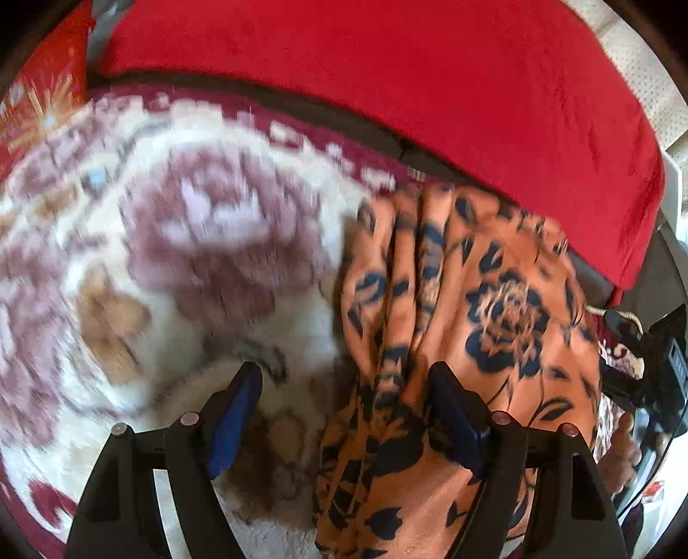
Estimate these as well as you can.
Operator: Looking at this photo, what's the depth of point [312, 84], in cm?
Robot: 23.7 cm
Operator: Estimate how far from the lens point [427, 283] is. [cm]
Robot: 13.7 cm
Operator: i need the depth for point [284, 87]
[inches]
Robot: 9.3 in
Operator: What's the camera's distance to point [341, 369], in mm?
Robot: 158 mm
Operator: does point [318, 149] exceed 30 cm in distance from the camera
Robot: no
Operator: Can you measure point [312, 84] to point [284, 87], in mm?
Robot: 33 mm
